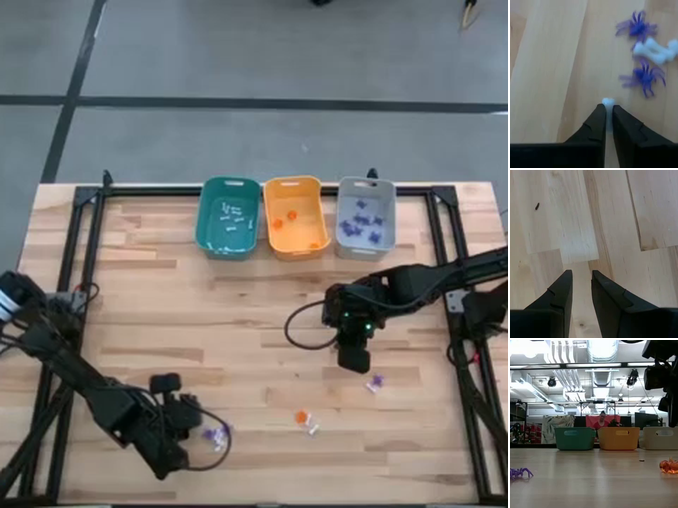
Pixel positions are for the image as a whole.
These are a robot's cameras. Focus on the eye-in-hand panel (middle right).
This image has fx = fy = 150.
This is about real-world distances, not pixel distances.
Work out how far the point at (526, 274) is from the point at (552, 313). Around 6.5 in
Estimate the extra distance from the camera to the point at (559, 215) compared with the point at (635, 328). Around 4.7 in
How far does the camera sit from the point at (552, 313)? Around 1.4 in
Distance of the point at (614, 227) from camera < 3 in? No
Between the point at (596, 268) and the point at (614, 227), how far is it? Around 2.0 in
